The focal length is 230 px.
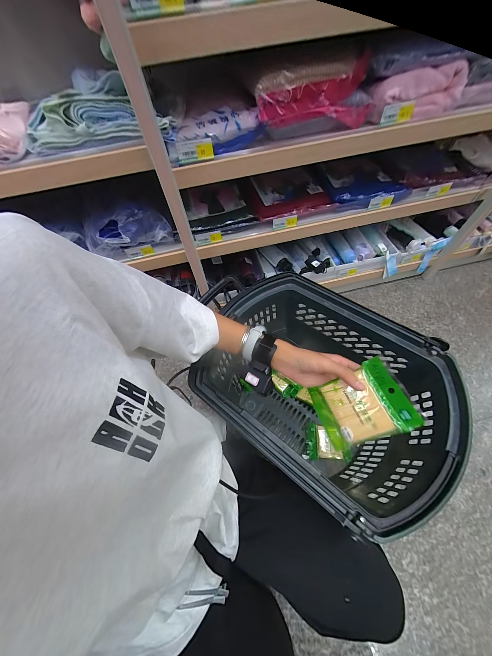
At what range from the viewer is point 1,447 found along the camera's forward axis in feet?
0.384

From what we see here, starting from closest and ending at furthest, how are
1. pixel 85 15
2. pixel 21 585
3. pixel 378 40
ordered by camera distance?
pixel 21 585
pixel 85 15
pixel 378 40

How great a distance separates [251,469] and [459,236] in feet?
3.445

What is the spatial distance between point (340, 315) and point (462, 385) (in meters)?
0.248

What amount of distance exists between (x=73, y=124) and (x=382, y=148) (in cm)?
66.5

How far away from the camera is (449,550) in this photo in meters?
0.565

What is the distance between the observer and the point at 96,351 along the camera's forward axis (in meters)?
0.177

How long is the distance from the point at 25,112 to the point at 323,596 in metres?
1.065

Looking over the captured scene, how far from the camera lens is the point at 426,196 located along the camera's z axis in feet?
2.352

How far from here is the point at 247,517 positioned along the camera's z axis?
1.277ft

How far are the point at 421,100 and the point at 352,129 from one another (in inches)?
6.07

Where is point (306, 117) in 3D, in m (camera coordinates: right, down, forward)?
(0.134, -0.464, 0.497)

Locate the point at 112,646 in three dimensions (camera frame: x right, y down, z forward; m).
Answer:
(-0.146, 0.348, 0.247)

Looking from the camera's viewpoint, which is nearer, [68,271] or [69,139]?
[68,271]

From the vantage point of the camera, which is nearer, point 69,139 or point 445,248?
point 69,139

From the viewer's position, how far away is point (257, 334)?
0.383 meters

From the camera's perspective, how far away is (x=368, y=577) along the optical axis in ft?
1.131

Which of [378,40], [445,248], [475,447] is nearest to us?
[378,40]

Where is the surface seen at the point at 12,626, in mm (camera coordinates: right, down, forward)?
(-129, 166, 125)

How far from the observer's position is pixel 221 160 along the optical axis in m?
0.515

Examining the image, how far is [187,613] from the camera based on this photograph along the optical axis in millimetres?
346

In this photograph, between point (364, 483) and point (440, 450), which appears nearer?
point (440, 450)

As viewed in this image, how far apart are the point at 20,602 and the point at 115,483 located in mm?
64
